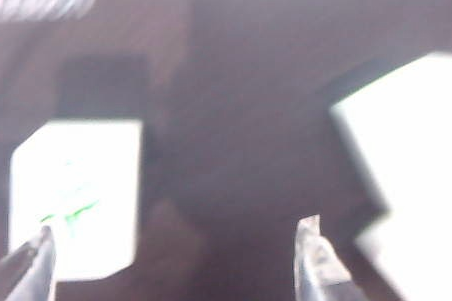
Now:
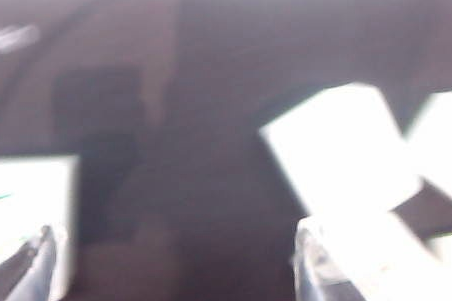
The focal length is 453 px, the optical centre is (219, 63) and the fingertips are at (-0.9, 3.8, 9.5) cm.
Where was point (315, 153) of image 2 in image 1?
[397, 132]
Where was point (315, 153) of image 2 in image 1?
[397, 132]
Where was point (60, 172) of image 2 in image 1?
[132, 136]
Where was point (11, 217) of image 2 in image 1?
[86, 182]
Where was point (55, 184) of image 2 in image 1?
[127, 150]
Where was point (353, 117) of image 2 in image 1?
[443, 91]
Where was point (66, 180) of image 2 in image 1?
[138, 146]
